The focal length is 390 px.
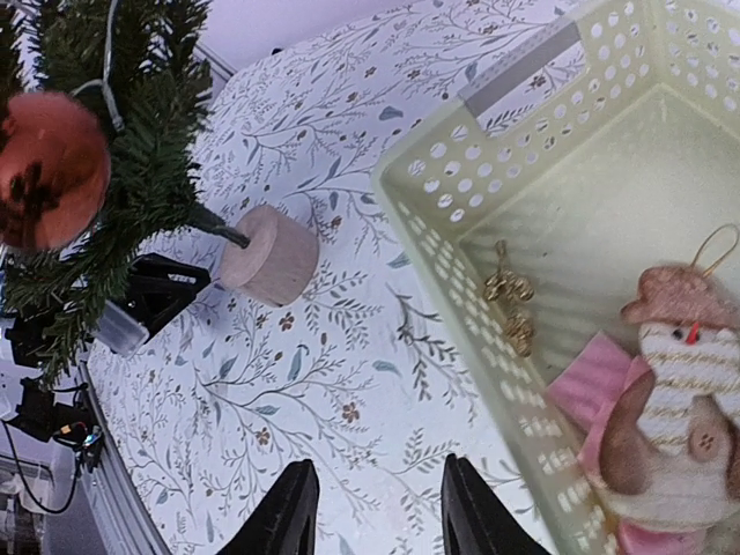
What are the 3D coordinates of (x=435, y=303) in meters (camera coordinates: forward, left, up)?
(0.145, -0.024, -0.010)

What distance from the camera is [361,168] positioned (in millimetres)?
343

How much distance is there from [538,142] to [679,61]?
112 millimetres

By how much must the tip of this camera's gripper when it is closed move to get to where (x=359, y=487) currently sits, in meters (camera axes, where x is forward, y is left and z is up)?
(0.128, 0.009, -0.079)

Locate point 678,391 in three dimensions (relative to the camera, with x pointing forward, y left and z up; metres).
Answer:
(0.116, -0.119, -0.045)

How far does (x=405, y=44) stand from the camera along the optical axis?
0.394m

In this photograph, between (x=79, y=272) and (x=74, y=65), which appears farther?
(x=79, y=272)

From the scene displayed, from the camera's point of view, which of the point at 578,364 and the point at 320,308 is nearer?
the point at 578,364

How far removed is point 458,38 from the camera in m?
0.342

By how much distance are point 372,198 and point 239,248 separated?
11.7cm

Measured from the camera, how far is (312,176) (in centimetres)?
38.4

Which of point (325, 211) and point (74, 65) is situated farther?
point (325, 211)

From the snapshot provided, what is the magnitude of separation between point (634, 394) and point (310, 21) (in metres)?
0.689

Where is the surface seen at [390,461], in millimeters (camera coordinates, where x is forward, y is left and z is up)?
(217, -11, -111)

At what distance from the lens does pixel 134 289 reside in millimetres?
305

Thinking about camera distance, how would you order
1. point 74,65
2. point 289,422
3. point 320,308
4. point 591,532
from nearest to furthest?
point 591,532 → point 74,65 → point 289,422 → point 320,308

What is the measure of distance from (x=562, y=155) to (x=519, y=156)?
34mm

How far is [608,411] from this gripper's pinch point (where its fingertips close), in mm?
109

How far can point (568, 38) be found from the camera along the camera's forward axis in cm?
16.5

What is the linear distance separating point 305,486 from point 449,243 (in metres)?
0.175

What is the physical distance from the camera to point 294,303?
324 millimetres

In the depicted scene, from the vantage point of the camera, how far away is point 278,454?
269 millimetres

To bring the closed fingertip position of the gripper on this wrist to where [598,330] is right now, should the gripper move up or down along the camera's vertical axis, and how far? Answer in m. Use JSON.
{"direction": "up", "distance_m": 0.025}

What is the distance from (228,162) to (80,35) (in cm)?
40.7

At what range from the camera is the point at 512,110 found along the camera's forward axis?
19.0 cm

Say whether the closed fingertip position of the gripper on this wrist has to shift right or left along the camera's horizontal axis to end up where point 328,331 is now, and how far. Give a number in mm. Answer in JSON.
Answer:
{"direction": "left", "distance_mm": 33}

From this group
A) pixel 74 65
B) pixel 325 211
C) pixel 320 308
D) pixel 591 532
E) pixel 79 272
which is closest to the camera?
pixel 591 532
